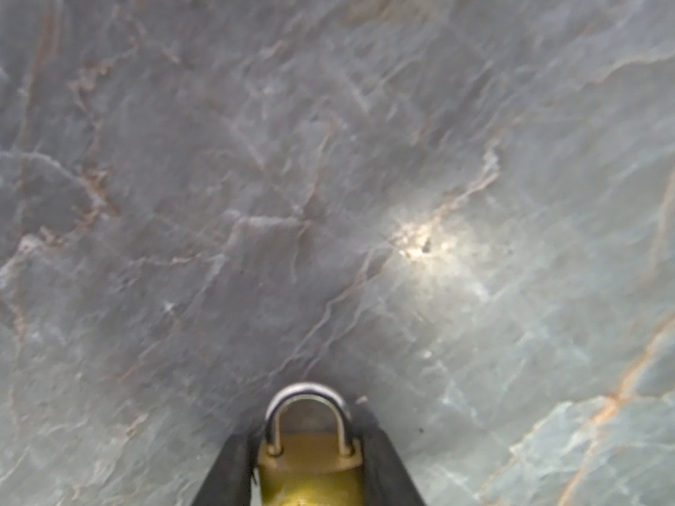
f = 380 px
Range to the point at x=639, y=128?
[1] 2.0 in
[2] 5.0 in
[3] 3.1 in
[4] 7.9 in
3

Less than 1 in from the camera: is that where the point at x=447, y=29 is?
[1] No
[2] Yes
1

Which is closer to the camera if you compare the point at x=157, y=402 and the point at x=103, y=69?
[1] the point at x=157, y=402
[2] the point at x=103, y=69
2

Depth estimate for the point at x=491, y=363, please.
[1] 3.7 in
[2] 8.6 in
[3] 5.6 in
1

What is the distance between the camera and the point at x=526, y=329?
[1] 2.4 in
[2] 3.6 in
2

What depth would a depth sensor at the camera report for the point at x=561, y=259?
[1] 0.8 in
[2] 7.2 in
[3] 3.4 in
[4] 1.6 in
3

